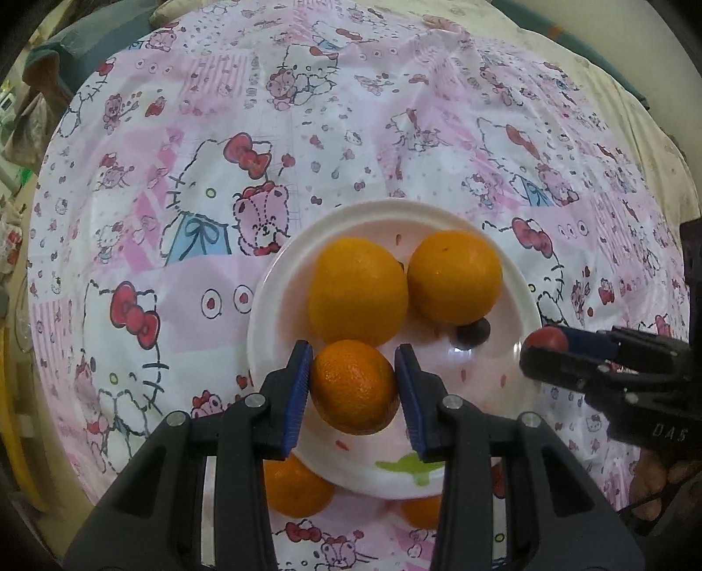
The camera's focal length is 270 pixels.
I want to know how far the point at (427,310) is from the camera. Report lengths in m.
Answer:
0.158 m.
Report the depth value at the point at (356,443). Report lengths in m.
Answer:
0.138 m.
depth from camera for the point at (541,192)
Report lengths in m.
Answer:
0.233 m.
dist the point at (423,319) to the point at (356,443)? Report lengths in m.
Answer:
0.093 m.
